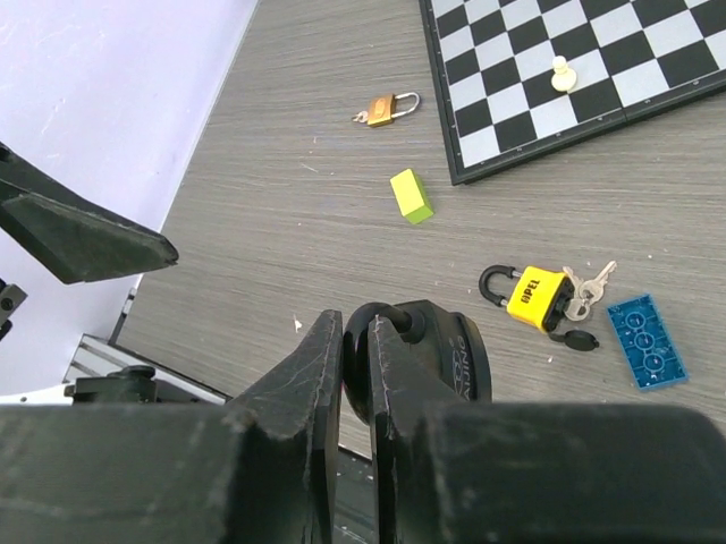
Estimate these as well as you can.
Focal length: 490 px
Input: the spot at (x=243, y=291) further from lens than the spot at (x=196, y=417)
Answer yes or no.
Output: yes
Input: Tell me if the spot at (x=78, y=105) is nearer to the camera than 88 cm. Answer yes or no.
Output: yes
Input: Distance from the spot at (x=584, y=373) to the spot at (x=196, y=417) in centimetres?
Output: about 39.4 cm
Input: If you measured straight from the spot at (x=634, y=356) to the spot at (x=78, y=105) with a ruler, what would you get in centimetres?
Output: about 75.4 cm
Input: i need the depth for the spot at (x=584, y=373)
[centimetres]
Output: about 37.7 cm
